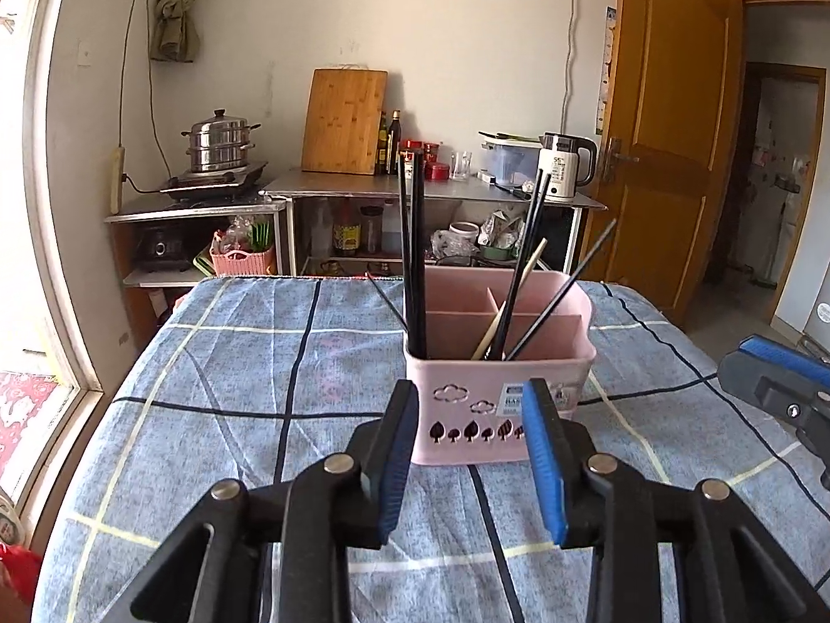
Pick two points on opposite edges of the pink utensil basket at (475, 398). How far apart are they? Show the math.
True span: about 13.6 cm
Edge pixels: (406, 366), (591, 366)
Apparent span = 591 - 406 = 185 px
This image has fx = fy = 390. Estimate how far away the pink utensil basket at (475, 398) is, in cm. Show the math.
Depth = focal length * true span / apparent span = 390 * 13.6 / 185 = 28.7 cm
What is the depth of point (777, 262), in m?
3.02
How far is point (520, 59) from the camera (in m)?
1.46
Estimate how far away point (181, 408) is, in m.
0.29
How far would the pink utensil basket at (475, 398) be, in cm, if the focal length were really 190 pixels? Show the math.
Depth = focal length * true span / apparent span = 190 * 13.6 / 185 = 14.0 cm
